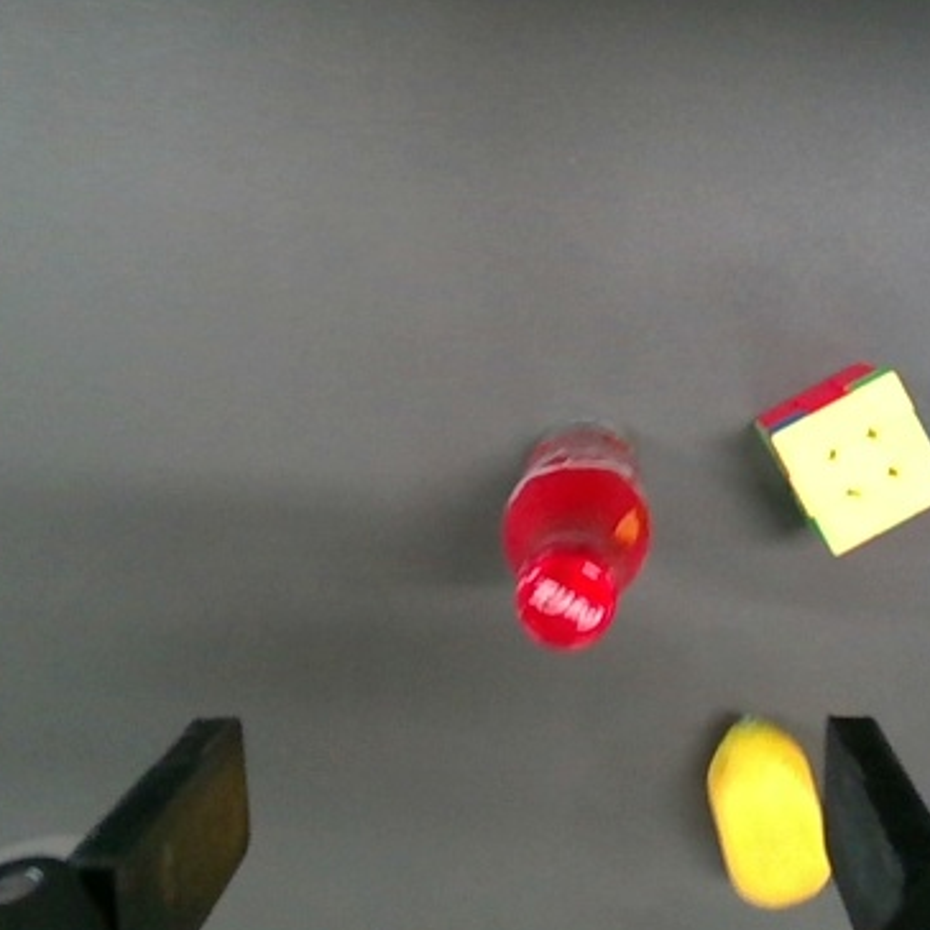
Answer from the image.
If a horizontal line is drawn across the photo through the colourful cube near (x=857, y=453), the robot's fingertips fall below it.
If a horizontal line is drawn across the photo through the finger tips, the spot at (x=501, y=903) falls below it.
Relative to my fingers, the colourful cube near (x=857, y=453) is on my right.
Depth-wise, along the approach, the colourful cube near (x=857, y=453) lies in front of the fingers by 0.25 m.
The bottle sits 0.16 m from the gripper's fingertips.
